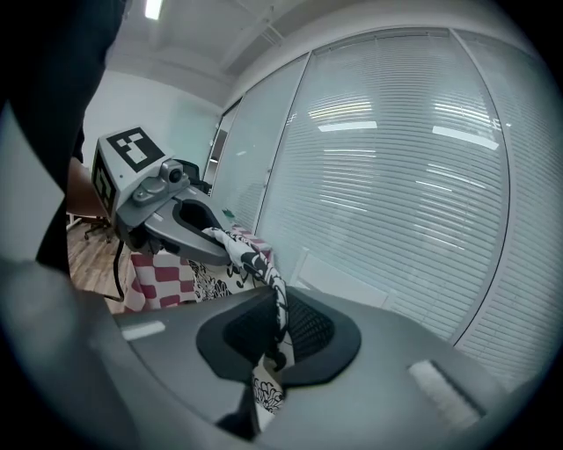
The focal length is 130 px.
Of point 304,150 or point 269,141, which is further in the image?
point 269,141

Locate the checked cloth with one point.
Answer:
(162,284)

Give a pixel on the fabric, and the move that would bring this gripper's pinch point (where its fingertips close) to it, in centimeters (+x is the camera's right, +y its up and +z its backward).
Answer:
(281, 300), offset (0.4, -0.9, 1.1)

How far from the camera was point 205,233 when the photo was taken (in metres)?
0.132

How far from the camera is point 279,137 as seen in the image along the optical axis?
2.527 ft

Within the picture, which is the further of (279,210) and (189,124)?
(189,124)

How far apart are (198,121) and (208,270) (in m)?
2.952

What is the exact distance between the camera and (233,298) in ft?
0.240

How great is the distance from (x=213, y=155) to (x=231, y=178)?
5.183 feet

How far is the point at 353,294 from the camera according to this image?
0.370 metres

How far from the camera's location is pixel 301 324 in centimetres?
7.6

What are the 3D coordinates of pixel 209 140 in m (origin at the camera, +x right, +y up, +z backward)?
(-1.429, 1.565, -2.117)

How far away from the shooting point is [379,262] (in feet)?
1.285

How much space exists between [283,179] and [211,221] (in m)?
0.622

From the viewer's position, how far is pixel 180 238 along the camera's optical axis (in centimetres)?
11.3

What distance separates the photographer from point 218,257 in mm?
126

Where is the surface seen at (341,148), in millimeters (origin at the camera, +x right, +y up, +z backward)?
(251, 318, -512)

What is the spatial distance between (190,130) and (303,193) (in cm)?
262.0
